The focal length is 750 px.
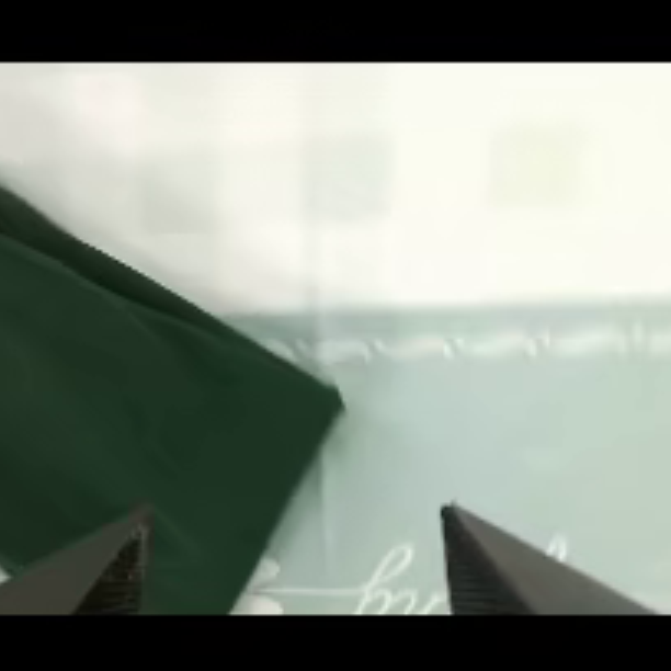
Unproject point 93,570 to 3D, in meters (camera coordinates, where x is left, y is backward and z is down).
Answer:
(0.049, -0.147, 0.047)

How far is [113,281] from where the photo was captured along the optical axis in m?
0.373

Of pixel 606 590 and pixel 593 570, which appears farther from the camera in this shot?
pixel 593 570

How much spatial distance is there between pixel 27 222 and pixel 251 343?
13.3cm

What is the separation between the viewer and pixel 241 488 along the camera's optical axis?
1.202 feet

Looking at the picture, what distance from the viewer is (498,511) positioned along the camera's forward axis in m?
0.333

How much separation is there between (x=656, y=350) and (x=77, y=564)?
10.00 inches

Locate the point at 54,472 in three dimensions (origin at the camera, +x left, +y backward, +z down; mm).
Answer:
(142, -372, 69)

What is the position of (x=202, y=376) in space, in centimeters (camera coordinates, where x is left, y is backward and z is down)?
(6.5, -36.7, 2.0)

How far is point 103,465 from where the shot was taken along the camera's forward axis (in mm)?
371

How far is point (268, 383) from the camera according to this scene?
0.359m

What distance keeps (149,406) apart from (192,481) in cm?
4.4

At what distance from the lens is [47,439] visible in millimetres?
371

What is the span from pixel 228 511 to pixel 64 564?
22.4 centimetres

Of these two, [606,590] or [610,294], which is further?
[610,294]

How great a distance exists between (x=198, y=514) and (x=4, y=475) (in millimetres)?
102

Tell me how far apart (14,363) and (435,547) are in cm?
22.5

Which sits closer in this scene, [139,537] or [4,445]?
[139,537]

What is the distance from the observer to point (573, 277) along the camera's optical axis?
0.326 meters

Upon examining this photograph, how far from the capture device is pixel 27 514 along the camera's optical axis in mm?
373

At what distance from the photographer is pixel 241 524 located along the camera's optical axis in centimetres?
36.7
